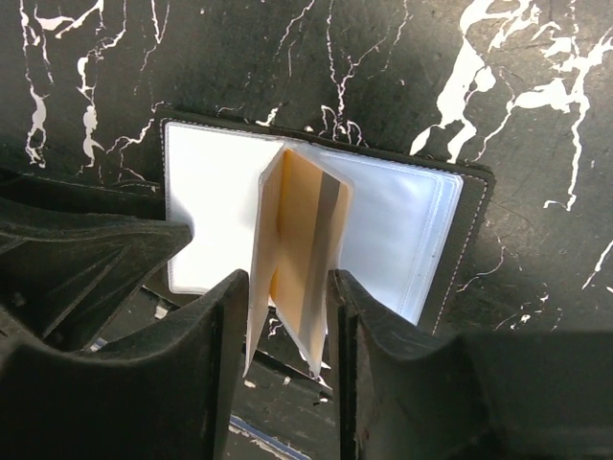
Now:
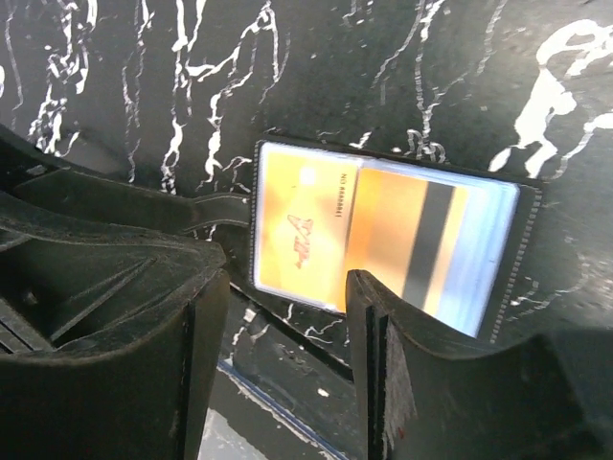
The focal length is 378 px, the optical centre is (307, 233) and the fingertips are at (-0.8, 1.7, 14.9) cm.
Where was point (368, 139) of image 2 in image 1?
[275, 116]
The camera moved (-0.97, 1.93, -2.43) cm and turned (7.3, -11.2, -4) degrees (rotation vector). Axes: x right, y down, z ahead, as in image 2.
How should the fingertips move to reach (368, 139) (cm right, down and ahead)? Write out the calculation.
Same point in image 1: (275, 116)
Lens distortion: small
Corrected for the turn = (275, 116) rotated by (-7.3, 11.2, 4) degrees = (355, 167)
Disparity in y = 167 - 139 = 28 px
Pixels from centre = 167 - 233 = -66 px
Depth = (focal length * move down - pixels from centre * move ahead) / disparity = (378 * 1.93 - (-66) * (-2.43)) / 28 = (729.54 - 160.38) / 28 = 569.16 / 28 = 20.3 cm
Right of the camera = (x - centre x) * depth / focal length = (368 - 307) * 20.3 / 378 = 3.3 cm
Down from the camera = (y - centre y) * depth / focal length = (139 - 233) * 20.3 / 378 = -5.0 cm
From the fingertips = (right, down, depth) - fingertips = (3.3, -5.0, 20.3) - (-0.8, 1.7, 14.9) = (4.1, -6.7, 5.4) cm
Between the fingers? no
